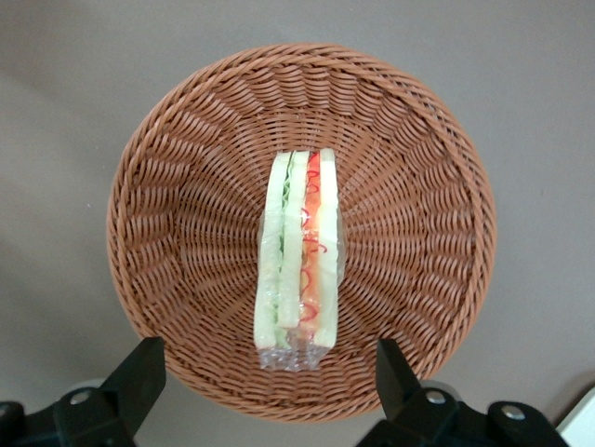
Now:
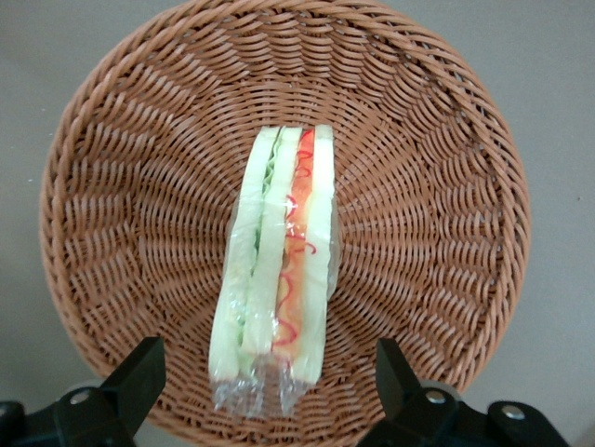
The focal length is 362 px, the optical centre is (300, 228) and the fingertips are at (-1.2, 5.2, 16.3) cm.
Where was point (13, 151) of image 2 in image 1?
[74, 182]
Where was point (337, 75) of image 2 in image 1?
[335, 106]
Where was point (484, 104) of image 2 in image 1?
[453, 127]
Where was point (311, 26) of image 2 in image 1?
[312, 73]
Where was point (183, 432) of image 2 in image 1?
[228, 401]
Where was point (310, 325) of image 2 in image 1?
[326, 305]
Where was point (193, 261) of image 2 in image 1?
[226, 263]
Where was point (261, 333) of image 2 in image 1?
[291, 312]
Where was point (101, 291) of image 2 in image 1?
[155, 291]
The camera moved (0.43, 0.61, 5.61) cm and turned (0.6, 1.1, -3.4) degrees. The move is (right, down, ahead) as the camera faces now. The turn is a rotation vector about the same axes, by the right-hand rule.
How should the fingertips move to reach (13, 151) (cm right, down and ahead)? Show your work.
In image 1: (74, 182)
Lens distortion: small
With the camera's turn undone = (74, 182) rotated by (-0.6, -1.1, 3.4) degrees = (68, 172)
Shift in x = 68 - 13 = 55 px
Pixels from centre = 68 - 300 = -232 px
Depth = (focal length * move right - pixels from centre * move ahead) / shift = (362 * 0.43 - (-232) * 5.61) / 55 = (155.66 - (-1301.52)) / 55 = 1457.18 / 55 = 26.5 cm
Right of the camera ≈ -21.2 cm
Down from the camera ≈ -5.7 cm
Offset = (right, down, depth) - fingertips = (-21.2, -5.7, 26.5) - (-1.2, 5.2, 16.3) = (-20.0, -10.9, 10.2) cm
Between the fingers? no
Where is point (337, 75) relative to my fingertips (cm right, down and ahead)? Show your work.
In image 1: (335, 106)
Lens distortion: small
With the camera's turn undone = (335, 106) rotated by (-0.6, -1.1, 3.4) degrees = (335, 112)
Shift in y = 112 - 75 = 37 px
Pixels from centre = 112 - 228 = -116 px
Depth = (focal length * move down - pixels from centre * move ahead) / shift = (362 * 0.61 - (-116) * 5.61) / 37 = (220.82 - (-650.76)) / 37 = 871.58 / 37 = 23.6 cm
Right of the camera = (x - centre x) * depth / focal length = (337 - 300) * 23.6 / 362 = 2.4 cm
Down from the camera = (y - centre y) * depth / focal length = (75 - 228) * 23.6 / 362 = -10.0 cm
Offset = (right, down, depth) - fingertips = (2.4, -10.0, 23.6) - (-1.2, 5.2, 16.3) = (3.6, -15.2, 7.3) cm
Between the fingers? no
